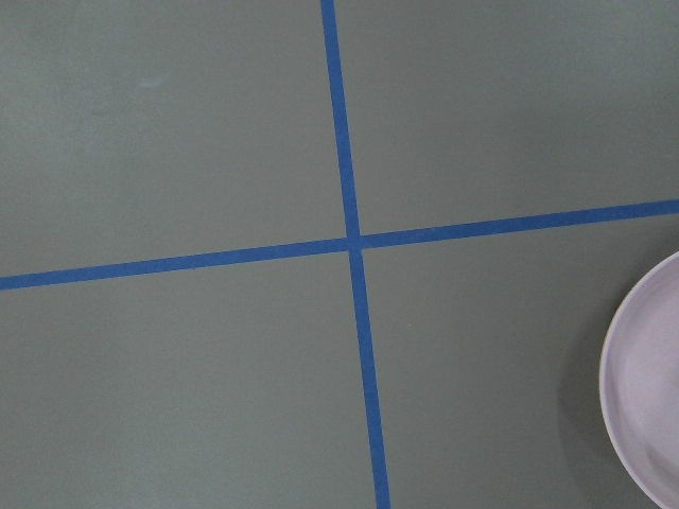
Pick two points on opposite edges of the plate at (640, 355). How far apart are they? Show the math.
Physical span ≈ 13.1 cm
Edges: (639, 281), (639, 485)
Span in the image = 485 - 281 = 204 px
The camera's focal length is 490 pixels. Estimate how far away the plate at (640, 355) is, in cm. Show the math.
Depth = focal length * physical span / span in the image = 490 * 13.1 / 204 = 31.5 cm
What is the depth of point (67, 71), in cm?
38.8
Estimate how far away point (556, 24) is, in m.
0.36
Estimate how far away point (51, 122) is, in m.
0.39
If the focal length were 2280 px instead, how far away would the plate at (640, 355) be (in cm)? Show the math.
Depth = focal length * physical span / span in the image = 2280 * 13.1 / 204 = 146.4 cm
